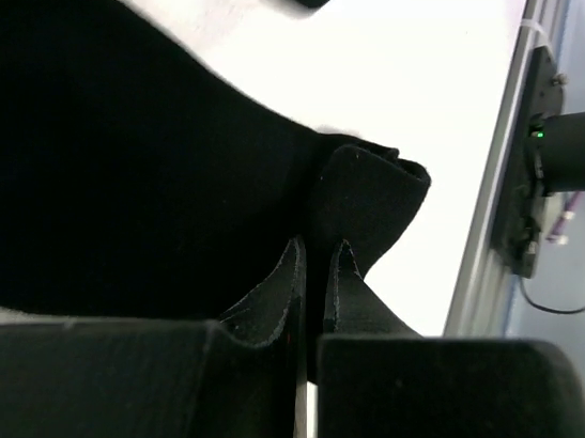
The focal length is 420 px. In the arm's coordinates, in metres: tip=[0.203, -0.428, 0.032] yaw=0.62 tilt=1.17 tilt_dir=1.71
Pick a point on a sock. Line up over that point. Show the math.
Sock: at (128, 155)
Where the gripper would land: (284, 247)
Offset right in the picture ≈ -0.060 m
Offset up in the picture ≈ 0.027 m
Picture right, in the arm's axes = (cos(yaw), sin(yaw)) = (cos(0.62), sin(0.62)) = (0.814, 0.581)
Picture up, in the arm's axes = (-sin(yaw), cos(yaw)) = (-0.581, 0.814)
Move = offset right × picture right + offset up × picture up = -0.060 × (0.814, 0.581) + 0.027 × (-0.581, 0.814) = (-0.065, -0.013) m
Goal = tip + move = (0.203, -0.428) + (-0.065, -0.013) = (0.138, -0.441) m
Distance to move = √((-0.065)² + (-0.013)²) = 0.066 m
Lined up before the move (within 0.02 m)? 0.066 ≥ 0.02, so no
